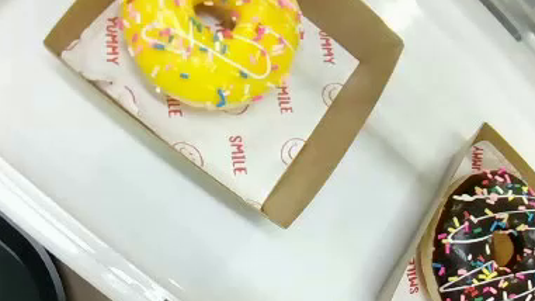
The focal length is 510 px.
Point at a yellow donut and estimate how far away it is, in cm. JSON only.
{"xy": [205, 66], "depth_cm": 23.2}
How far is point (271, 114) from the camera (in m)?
0.27
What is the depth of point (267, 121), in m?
0.27
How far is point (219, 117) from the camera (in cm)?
26.1
